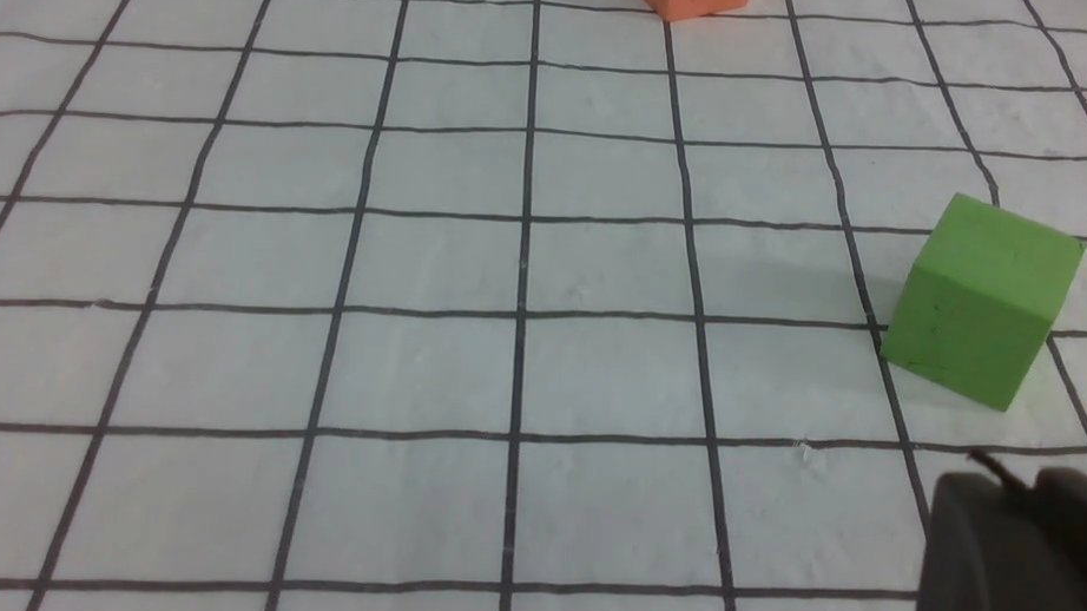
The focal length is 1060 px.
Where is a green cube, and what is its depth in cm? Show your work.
Location: (980, 303)
Opposite edges: (943, 385), (1018, 215)
Span in the image = sqrt((1018 - 943)**2 + (385 - 215)**2) = 186 px
Physical span ~ 4.7 cm
Distance = focal length * physical span / span in the image = 1060 * 4.7 / 186 = 26.8 cm
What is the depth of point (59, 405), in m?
0.250
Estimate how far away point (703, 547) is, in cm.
23.5
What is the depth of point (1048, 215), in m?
0.327
